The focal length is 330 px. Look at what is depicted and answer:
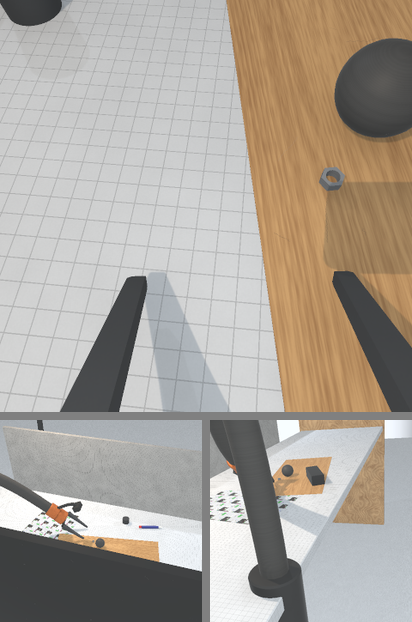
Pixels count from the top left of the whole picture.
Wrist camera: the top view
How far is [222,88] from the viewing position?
183mm

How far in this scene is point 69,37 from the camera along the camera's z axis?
20.5cm

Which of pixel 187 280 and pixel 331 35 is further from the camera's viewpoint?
pixel 331 35

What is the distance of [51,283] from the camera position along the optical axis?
0.464 ft

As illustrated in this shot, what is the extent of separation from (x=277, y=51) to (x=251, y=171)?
8.3 cm

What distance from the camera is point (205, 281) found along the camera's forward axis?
0.138 metres

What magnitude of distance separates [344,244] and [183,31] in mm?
157

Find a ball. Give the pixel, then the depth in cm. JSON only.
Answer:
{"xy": [386, 88], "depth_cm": 13.1}

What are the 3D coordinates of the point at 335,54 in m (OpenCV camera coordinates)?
(0.075, -0.088, 0.190)

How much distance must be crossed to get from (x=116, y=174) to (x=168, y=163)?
26mm

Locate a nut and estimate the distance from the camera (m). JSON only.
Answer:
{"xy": [333, 174], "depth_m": 0.154}

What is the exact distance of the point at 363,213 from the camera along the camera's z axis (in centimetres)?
14.7

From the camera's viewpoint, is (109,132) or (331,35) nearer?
(109,132)

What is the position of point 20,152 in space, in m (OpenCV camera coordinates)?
(-0.093, -0.027, 0.171)

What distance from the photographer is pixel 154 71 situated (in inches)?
7.51

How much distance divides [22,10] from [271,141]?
0.169 m

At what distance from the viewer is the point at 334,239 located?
14.3 cm

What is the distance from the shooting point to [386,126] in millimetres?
140
